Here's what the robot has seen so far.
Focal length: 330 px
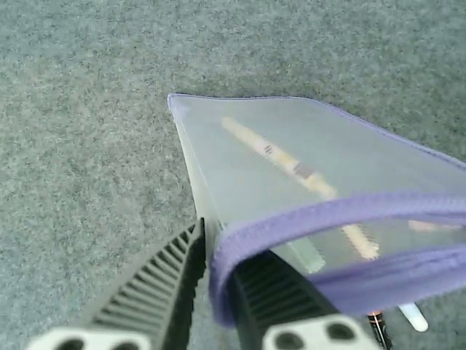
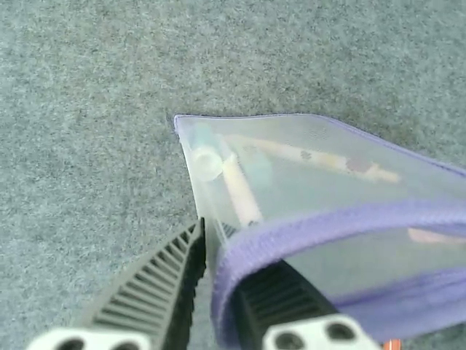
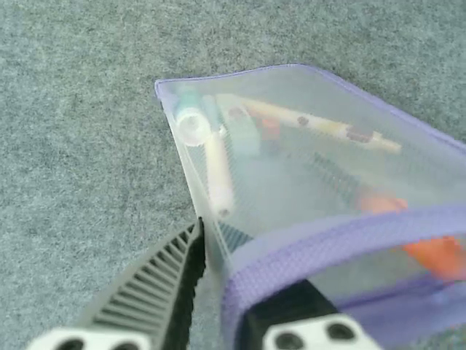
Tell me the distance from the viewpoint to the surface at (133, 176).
25.9 cm
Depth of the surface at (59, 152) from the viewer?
25.6 cm
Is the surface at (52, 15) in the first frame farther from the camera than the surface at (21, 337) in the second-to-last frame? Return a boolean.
true
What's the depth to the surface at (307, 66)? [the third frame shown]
27.5 cm
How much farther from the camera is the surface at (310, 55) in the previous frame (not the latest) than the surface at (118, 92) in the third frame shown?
4.2 cm
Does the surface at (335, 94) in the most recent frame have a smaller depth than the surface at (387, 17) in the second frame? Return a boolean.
true
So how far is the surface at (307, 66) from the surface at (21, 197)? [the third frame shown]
24.9 cm
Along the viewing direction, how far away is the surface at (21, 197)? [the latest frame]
25.2 cm
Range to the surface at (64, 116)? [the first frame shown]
29.0 cm
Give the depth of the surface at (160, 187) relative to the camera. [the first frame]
28.4 cm
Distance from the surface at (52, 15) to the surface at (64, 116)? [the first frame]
10.0 cm
